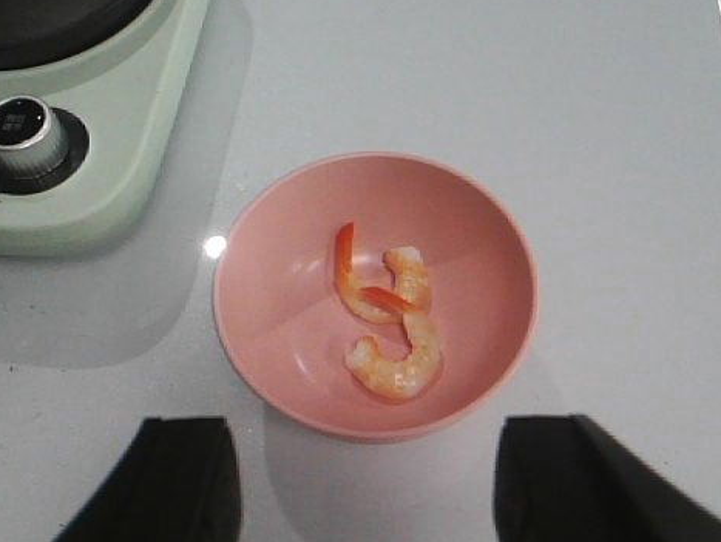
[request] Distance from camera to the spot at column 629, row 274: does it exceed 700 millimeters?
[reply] No.
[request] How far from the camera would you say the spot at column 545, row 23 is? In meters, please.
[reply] 0.478 meters.
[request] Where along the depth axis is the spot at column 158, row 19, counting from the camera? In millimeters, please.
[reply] 395 millimeters.
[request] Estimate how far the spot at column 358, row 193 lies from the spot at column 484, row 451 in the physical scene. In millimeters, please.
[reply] 131 millimeters.
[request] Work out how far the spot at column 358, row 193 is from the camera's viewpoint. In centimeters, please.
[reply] 36.0 centimeters.
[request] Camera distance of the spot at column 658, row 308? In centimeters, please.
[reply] 37.6 centimeters.
